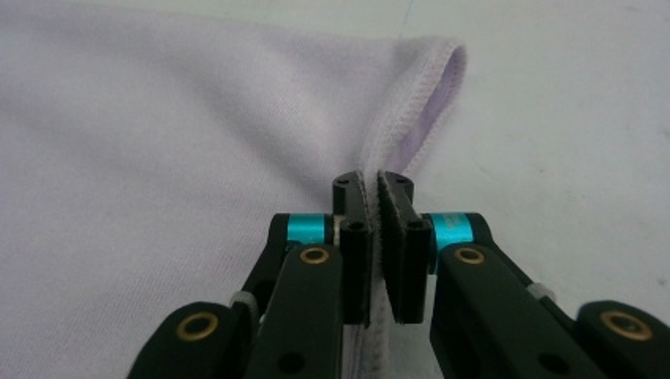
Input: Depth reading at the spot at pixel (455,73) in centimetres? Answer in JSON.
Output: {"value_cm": 13.6}
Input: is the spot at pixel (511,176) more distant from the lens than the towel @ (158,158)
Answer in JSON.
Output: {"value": false}
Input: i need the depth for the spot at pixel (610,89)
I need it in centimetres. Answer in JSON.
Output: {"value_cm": 13.0}
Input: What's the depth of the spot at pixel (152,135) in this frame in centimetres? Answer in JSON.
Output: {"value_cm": 14.8}
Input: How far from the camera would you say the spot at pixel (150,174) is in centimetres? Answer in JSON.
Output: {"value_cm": 13.8}
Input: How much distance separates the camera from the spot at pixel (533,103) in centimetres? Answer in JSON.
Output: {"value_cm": 13.1}
